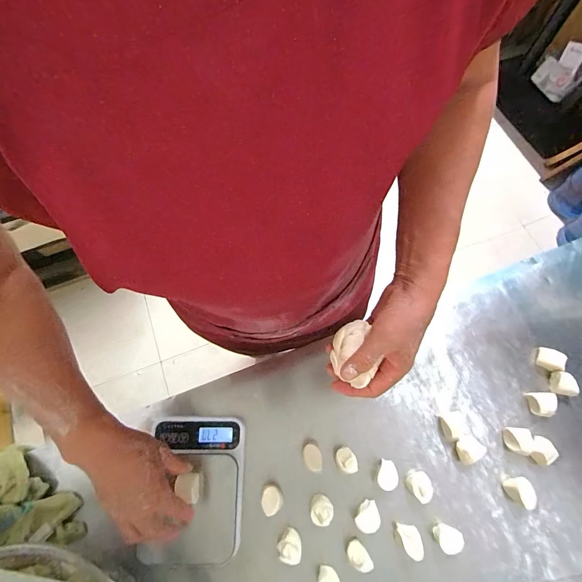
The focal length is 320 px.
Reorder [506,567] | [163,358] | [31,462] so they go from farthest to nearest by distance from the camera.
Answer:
[163,358], [31,462], [506,567]

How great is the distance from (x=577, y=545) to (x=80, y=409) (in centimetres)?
69.7

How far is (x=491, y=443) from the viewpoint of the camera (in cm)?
51.8

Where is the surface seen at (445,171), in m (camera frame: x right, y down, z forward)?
(0.159, -0.123, 0.330)

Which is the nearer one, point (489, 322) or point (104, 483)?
point (104, 483)

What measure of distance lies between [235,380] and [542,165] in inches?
76.14

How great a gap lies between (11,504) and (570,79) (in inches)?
100.09

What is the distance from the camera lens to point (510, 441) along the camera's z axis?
51.0cm

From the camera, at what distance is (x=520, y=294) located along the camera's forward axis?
0.618 m

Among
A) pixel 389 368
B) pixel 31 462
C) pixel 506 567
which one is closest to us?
pixel 389 368

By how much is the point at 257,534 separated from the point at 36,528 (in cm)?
31.7

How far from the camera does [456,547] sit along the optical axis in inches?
17.65

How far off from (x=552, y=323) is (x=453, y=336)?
19.9cm

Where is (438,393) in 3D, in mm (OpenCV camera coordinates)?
(255, 177, 549)

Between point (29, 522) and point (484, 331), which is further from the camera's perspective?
point (484, 331)

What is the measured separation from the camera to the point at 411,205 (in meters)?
0.360

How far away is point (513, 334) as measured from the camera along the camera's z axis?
0.579 m

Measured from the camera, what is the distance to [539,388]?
0.546 metres

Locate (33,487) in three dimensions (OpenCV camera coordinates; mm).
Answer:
(-389, 297, 485)

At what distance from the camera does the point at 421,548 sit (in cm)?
45.3

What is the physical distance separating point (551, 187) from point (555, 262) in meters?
1.289

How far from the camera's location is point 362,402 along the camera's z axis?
55.6 cm

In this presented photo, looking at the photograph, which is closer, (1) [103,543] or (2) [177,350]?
(1) [103,543]
